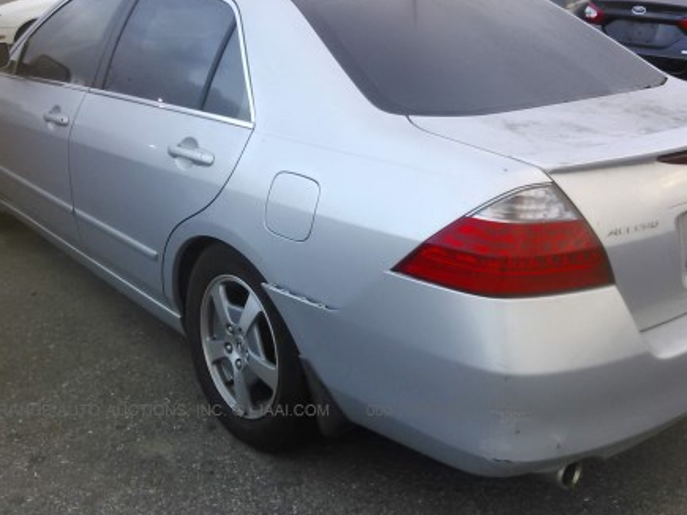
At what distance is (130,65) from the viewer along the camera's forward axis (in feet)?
11.7

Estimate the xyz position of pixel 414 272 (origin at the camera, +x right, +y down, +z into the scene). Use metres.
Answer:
(0.18, 0.04, 2.23)

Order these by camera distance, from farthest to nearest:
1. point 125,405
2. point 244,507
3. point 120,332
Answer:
point 120,332, point 125,405, point 244,507

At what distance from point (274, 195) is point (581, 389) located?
1038mm

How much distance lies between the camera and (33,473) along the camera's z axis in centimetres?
297

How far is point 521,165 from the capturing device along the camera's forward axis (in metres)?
2.21

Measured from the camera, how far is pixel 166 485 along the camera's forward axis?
9.46 ft

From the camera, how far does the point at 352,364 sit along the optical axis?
2449 millimetres

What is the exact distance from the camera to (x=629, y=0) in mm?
6902

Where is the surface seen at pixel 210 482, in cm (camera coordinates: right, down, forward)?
(-43, 72, 290)

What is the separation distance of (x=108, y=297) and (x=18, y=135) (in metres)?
0.91

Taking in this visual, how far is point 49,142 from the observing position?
400 centimetres

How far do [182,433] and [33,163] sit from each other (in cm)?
173

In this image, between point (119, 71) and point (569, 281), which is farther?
point (119, 71)

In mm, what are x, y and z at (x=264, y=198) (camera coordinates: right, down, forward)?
(-236, -178, 2650)

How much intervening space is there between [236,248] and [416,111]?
0.70 metres

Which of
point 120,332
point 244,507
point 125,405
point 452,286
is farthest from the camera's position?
point 120,332

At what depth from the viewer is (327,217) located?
244cm

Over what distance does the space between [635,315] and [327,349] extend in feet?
2.75

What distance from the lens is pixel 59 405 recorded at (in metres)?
3.39

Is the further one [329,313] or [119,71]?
[119,71]

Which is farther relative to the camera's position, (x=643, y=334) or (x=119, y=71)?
(x=119, y=71)

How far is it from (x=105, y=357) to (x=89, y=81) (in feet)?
3.88
